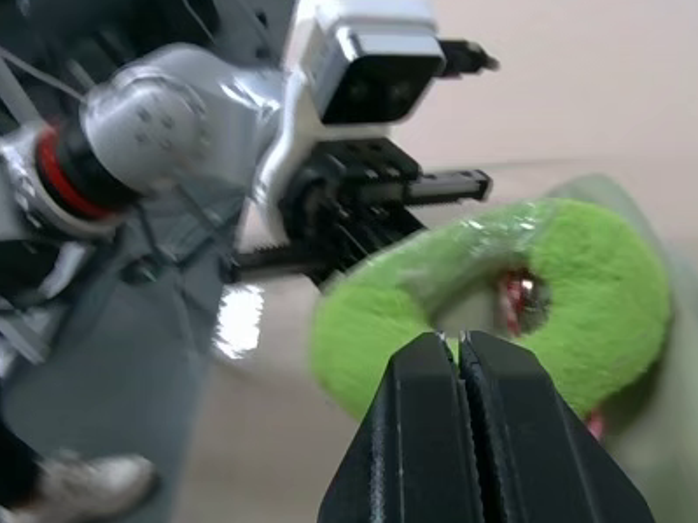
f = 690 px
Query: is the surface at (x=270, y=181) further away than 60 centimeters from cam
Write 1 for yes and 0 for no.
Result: 0
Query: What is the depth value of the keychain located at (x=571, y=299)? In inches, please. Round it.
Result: 6 inches
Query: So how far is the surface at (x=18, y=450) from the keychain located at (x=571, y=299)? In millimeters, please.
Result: 1175 millimeters
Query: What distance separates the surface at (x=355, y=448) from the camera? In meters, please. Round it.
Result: 0.07 meters
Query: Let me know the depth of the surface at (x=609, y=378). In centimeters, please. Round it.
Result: 14 centimeters
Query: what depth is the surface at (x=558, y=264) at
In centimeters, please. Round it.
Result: 15 centimeters
